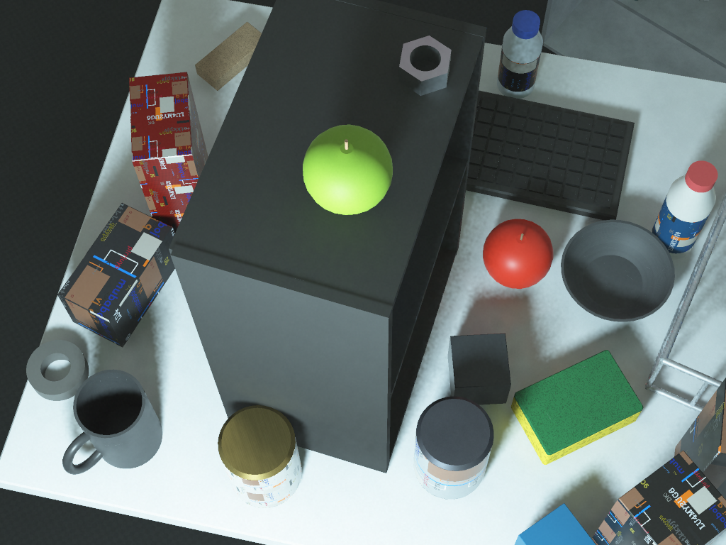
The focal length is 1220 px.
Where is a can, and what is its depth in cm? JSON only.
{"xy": [452, 447], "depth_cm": 114.7}
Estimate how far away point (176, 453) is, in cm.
126.2
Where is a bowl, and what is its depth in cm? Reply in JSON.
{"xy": [617, 270], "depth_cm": 134.1}
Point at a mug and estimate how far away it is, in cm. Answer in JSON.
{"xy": [113, 414], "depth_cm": 127.7}
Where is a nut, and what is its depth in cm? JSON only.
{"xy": [427, 53], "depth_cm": 97.5}
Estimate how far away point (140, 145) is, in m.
1.21
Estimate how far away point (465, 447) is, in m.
1.15
